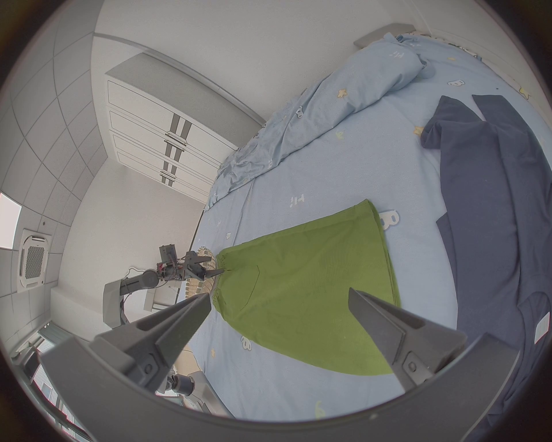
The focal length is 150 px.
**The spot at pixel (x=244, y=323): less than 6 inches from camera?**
no

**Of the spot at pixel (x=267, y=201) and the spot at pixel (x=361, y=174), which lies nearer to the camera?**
spot at pixel (x=361, y=174)

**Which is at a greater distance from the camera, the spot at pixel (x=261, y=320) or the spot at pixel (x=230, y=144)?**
spot at pixel (x=230, y=144)

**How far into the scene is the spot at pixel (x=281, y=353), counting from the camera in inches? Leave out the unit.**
8.5

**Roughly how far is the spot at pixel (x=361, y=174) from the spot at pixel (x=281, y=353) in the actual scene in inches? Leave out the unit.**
15.0

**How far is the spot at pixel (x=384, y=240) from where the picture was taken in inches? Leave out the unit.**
8.0

